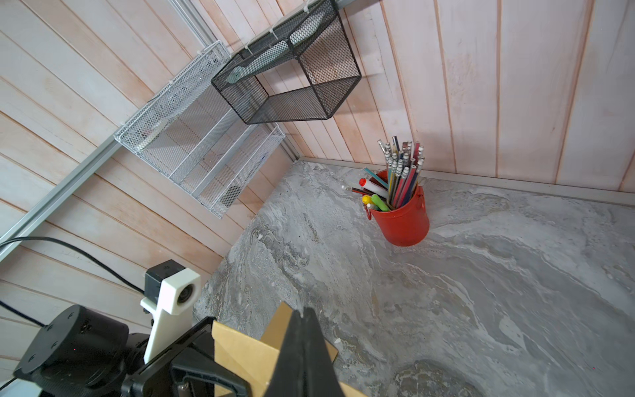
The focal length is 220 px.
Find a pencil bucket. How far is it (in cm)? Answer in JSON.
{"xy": [404, 224], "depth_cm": 39.1}
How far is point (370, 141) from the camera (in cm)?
59.1
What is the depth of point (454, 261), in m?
0.380
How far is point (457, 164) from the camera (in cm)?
47.8
